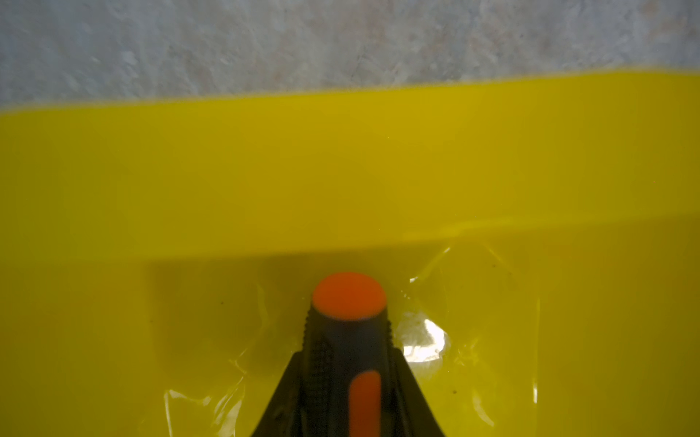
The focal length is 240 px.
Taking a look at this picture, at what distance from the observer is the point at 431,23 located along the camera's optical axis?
9.6cm

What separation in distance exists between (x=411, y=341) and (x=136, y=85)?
150 mm

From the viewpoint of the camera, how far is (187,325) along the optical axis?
0.332 ft

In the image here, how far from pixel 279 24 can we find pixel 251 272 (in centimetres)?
9.2

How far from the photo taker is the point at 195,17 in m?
0.094

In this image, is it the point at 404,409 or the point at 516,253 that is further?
the point at 516,253

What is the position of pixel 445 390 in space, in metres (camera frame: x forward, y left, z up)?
(0.111, -0.045, -0.071)

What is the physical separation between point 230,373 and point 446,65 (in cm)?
15.1

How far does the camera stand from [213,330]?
4.06 inches

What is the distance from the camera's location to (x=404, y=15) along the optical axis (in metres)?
0.096

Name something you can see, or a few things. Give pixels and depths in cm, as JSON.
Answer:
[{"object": "screwdriver", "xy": [346, 325], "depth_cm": 7.0}]

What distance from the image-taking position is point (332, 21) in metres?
0.095

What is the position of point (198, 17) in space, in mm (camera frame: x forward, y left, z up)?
(94, 57, 74)

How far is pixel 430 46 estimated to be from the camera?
0.097 metres

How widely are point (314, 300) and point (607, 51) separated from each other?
0.146m

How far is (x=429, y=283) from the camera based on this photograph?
4.09 inches

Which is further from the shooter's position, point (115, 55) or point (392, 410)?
point (115, 55)
